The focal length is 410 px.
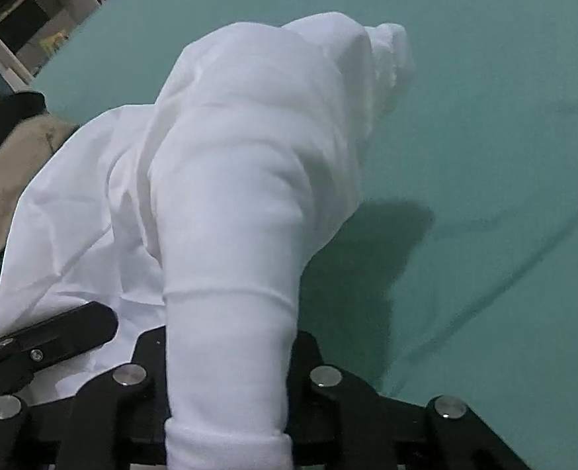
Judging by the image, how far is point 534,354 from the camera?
16.6 cm

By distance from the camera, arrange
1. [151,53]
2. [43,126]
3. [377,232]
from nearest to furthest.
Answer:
[377,232] → [43,126] → [151,53]

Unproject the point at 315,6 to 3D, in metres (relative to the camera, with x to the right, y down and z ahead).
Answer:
(0.038, -0.255, 0.410)

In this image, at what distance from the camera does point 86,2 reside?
147.7cm

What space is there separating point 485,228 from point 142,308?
0.181 metres

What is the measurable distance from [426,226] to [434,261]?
0.94 inches

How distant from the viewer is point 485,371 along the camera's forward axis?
17.3 centimetres

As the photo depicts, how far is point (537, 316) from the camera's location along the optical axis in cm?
17.5

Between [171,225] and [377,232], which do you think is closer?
[171,225]

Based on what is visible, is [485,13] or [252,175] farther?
[485,13]

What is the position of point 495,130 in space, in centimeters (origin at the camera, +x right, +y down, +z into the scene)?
(13.9, -6.4, 23.9)

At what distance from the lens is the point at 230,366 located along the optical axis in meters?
0.071

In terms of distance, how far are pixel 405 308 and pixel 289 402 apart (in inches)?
5.51

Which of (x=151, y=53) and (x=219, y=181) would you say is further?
(x=151, y=53)

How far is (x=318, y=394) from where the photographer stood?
0.261ft

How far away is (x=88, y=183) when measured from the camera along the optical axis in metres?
0.166

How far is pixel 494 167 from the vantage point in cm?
22.7

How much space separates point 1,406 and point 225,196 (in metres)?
0.065

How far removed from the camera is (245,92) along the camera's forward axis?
95mm

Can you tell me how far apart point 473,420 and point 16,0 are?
73.89 inches

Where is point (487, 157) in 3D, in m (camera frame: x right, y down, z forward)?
(0.126, -0.045, 0.232)

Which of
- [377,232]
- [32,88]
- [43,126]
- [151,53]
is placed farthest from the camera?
[32,88]

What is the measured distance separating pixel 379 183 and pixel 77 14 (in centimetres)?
196.0
